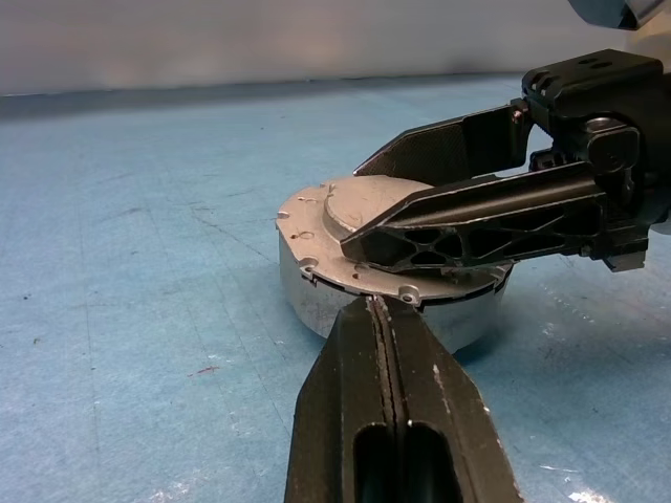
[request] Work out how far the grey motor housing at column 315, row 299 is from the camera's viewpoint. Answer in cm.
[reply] 14.9 centimetres, roughly.
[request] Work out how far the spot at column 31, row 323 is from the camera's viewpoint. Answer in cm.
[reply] 16.6 centimetres, roughly.
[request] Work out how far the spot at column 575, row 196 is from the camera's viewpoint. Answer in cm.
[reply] 10.9 centimetres, roughly.
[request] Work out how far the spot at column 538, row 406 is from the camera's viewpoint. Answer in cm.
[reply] 14.4 centimetres, roughly.
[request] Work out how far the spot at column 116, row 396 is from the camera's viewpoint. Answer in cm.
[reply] 14.0 centimetres, roughly.
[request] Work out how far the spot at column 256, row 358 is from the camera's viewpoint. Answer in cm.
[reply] 15.7 centimetres, roughly.
